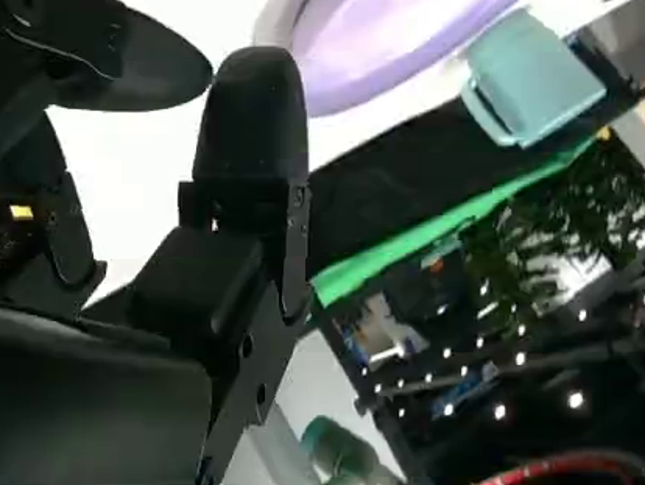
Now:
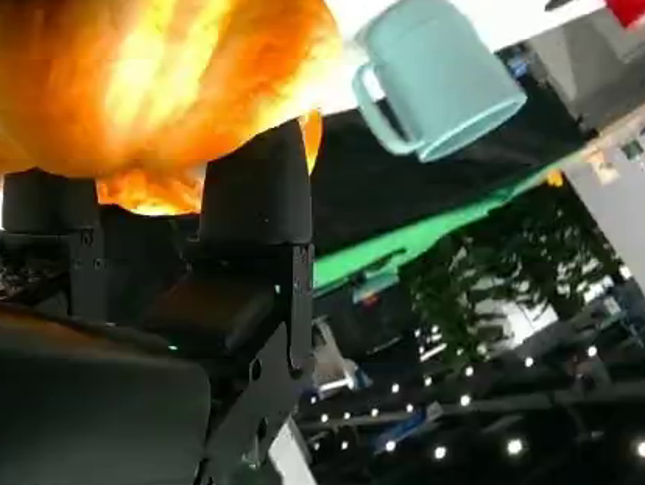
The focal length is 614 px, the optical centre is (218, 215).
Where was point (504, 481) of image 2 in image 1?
[567, 434]
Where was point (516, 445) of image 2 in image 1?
[577, 398]
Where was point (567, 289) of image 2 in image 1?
[619, 238]
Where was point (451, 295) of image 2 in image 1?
[500, 255]
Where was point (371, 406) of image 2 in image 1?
[425, 372]
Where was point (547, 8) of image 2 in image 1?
[605, 0]
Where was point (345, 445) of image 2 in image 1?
[402, 412]
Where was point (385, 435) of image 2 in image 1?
[442, 399]
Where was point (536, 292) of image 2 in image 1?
[587, 244]
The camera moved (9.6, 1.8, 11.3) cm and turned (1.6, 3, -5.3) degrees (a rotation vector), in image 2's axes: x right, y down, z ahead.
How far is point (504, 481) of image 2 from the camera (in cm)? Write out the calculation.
Same point in image 1: (567, 434)
Lens distortion: small
Corrected for the turn = (567, 434) rotated by (-1.6, -3, 5.3) degrees = (507, 477)
Parallax in y = 477 - 481 = -4 px, too small to triangulate
Estimated depth ≈ 424.5 cm
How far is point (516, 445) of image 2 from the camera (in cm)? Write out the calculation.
Same point in image 1: (577, 398)
Lens distortion: small
Corrected for the turn = (577, 398) rotated by (-1.6, -3, 5.3) degrees = (520, 442)
Parallax in x = 520 - 516 = 4 px, too small to triangulate
Estimated depth ≈ 421.7 cm
